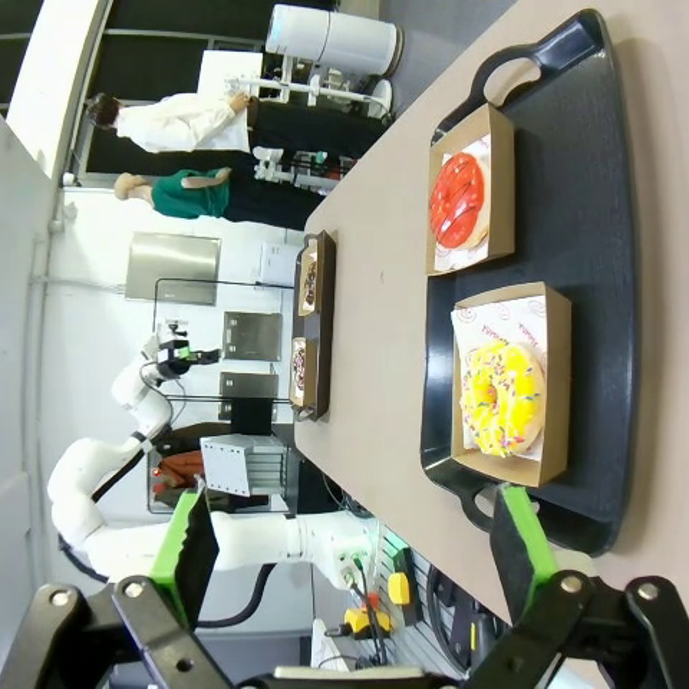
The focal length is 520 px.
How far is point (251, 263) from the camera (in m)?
4.794
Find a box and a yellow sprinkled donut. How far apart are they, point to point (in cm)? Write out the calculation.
Box: pixel (487, 122), depth ≈ 41.7 cm
Yellow sprinkled donut: pixel (503, 405), depth ≈ 38.8 cm
Difference in the image plane ≈ 24.5 cm
Depth difference = 41.7 − 38.8 = 2.9 cm
Straight-line distance = √(difference in the image plane² + depth difference²) = √(24.5² + 2.9²) = 24.7 cm
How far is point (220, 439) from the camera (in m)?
2.402
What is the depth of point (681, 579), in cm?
24.7
